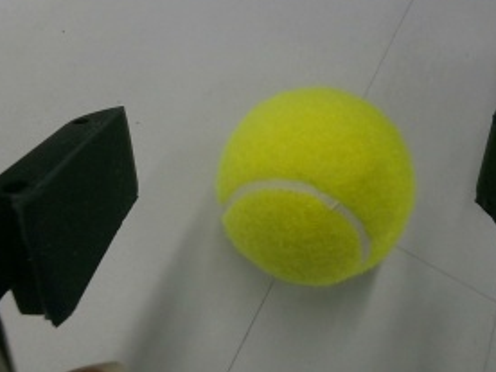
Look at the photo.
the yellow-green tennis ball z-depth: 4in
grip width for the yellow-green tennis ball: 2in
